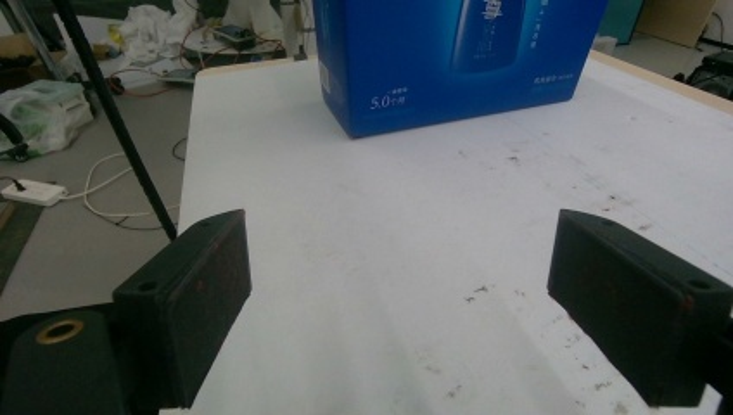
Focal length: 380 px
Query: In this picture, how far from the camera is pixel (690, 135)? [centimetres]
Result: Around 37.5 centimetres
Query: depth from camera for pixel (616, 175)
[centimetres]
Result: Around 33.4 centimetres
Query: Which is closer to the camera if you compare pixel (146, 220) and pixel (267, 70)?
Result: Pixel (267, 70)
